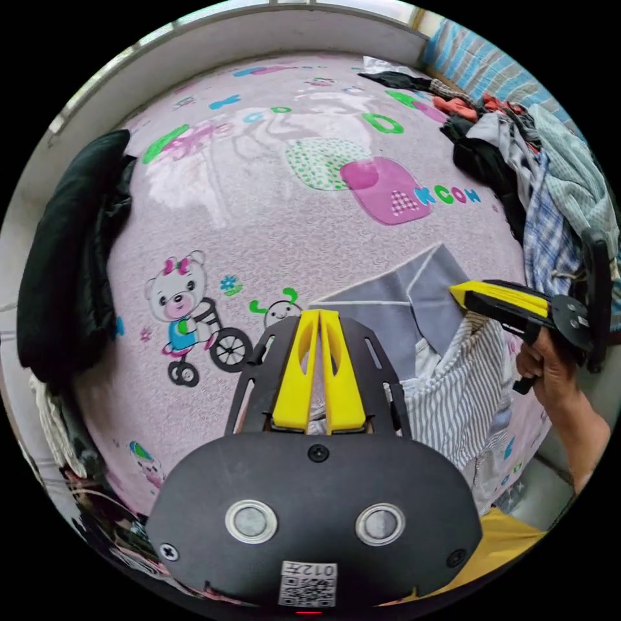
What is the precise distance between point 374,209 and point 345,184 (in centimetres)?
6.2

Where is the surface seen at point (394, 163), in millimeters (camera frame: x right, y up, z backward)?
(161, 297, -258)

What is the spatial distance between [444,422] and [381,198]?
360mm

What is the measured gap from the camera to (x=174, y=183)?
234mm

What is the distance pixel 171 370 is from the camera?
217 millimetres

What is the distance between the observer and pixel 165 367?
0.216 metres

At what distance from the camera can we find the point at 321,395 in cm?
22.2

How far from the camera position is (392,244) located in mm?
241

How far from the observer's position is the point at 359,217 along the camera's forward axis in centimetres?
24.1

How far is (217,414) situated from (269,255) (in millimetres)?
237

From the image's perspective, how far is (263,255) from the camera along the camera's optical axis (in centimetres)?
23.2

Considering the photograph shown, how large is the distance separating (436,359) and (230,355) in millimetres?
286

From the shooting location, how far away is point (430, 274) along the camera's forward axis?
233 mm

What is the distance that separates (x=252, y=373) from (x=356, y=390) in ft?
0.154

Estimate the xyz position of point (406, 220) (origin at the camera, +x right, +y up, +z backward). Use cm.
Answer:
(15.2, 15.3, -24.6)

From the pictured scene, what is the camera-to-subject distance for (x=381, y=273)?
0.234 m

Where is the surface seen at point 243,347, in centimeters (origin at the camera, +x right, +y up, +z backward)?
(-9.0, -4.2, -22.5)

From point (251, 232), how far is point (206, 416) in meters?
0.276
